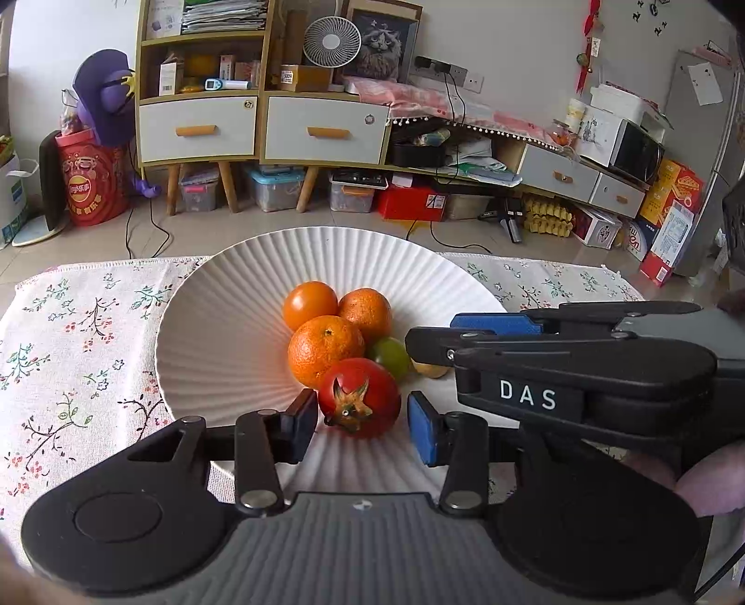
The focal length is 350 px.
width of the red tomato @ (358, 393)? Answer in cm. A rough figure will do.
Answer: 4 centimetres wide.
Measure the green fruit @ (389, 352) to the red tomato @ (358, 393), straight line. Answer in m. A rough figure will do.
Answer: My estimate is 0.06 metres.
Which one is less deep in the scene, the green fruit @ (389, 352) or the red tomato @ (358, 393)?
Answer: The red tomato, I think.
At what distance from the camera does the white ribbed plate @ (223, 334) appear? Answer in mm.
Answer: Roughly 191 millimetres.
